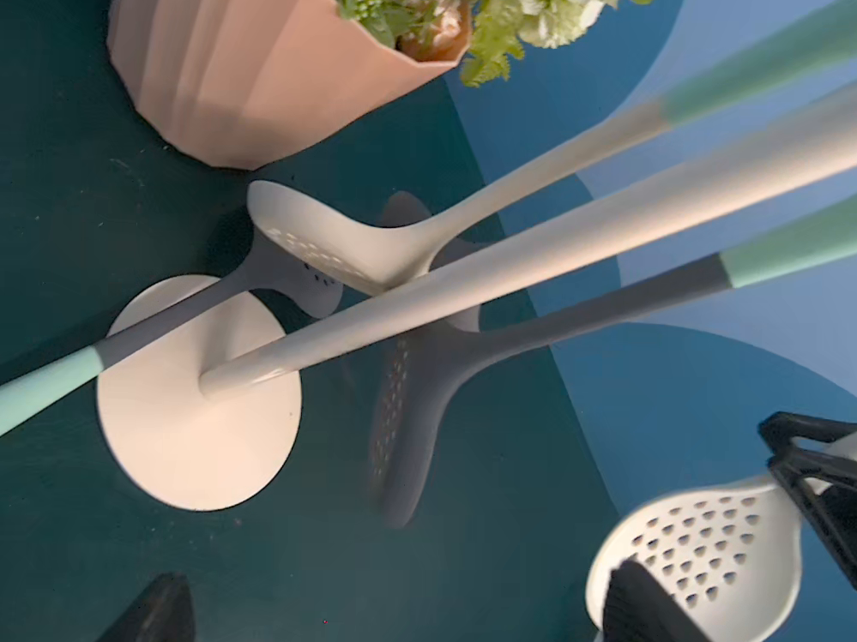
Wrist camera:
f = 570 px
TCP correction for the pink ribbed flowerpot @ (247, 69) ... left by 0.085 m, up by 0.028 m
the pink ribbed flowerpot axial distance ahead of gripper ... 0.268 m
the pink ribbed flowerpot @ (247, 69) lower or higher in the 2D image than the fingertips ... higher
